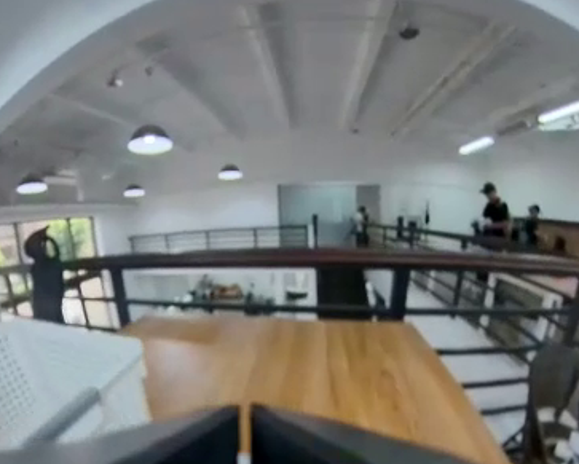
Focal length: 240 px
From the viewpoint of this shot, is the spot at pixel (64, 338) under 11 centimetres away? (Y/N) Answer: N
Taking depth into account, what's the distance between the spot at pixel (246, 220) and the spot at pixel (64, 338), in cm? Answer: around 669.6 centimetres
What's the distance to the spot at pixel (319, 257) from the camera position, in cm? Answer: around 86.7 centimetres
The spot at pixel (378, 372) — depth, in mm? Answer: around 485 millimetres
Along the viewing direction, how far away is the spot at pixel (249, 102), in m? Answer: around 5.101 metres
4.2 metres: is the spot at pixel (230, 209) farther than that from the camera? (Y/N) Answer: Y
